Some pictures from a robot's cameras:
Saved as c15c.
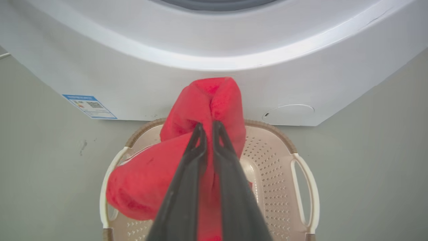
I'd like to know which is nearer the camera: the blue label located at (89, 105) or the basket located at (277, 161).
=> the basket
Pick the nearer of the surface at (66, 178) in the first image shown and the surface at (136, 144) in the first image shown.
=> the surface at (136, 144) in the first image shown
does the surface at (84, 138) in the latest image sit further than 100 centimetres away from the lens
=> no
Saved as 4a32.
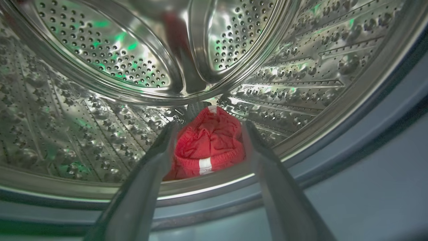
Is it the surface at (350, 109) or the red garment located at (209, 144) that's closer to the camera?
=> the surface at (350, 109)
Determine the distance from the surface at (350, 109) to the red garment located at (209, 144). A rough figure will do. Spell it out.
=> eighteen centimetres
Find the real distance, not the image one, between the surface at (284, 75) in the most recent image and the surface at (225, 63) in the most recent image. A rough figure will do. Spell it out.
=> sixteen centimetres
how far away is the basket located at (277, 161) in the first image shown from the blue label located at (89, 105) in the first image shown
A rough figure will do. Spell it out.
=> forty-three centimetres
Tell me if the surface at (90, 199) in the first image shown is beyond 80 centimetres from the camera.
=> no
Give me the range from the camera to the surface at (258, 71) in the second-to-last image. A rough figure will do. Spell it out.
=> twenty-six centimetres
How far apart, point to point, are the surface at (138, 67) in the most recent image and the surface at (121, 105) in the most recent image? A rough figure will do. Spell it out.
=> nine centimetres
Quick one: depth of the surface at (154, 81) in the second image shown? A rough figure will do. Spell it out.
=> thirty-nine centimetres
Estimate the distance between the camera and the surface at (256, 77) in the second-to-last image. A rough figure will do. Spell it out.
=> twenty-eight centimetres
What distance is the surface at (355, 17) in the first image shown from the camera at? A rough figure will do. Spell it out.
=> nineteen centimetres
